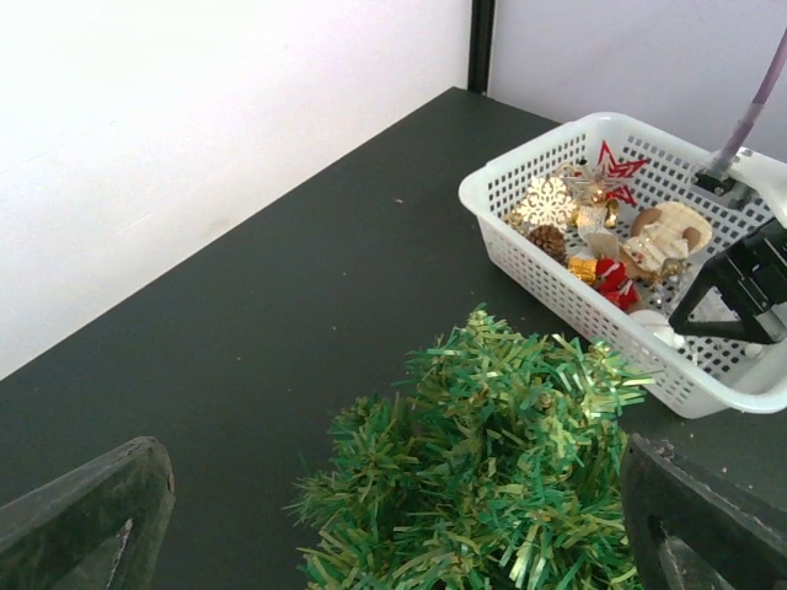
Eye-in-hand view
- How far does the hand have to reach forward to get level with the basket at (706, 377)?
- 0.226 m more.
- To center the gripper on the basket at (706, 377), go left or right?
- That's right.
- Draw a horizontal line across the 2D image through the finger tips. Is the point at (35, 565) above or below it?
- In the 2D image, the point at (35, 565) is below the finger tips.
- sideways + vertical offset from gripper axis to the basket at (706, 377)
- The gripper should go 0.226 m right and 0.135 m down.
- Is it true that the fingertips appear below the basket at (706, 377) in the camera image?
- Yes.
